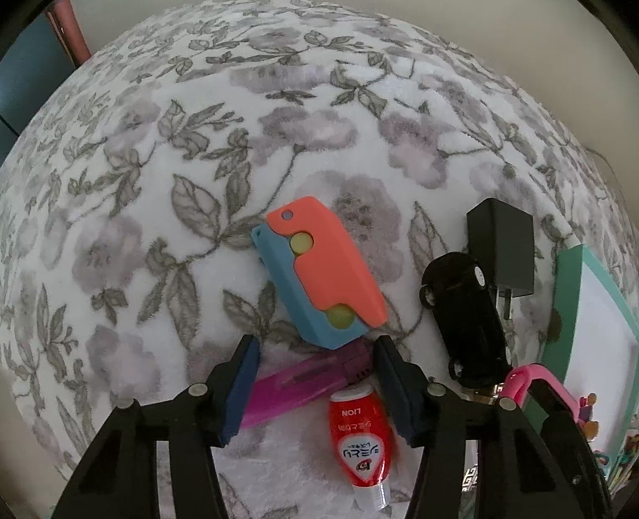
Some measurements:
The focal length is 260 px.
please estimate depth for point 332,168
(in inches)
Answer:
~6 in.
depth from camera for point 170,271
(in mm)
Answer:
~128 mm.
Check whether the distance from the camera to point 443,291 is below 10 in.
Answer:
Yes.
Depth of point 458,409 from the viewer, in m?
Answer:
~0.06 m.
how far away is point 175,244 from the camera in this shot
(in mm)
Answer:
~133 mm.
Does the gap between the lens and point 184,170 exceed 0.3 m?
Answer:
No.
